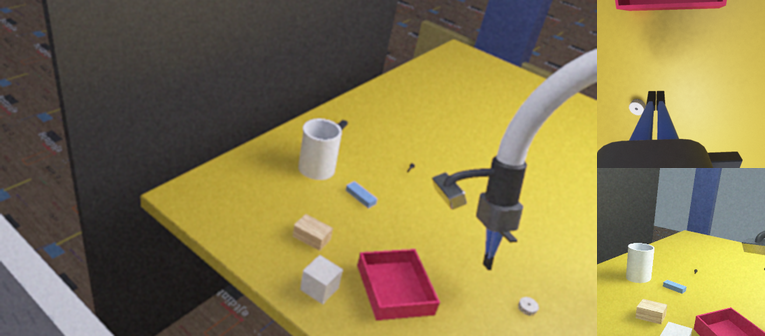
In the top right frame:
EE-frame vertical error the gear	6.0 cm down
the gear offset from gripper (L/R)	3.7 cm to the left
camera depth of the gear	21.8 cm
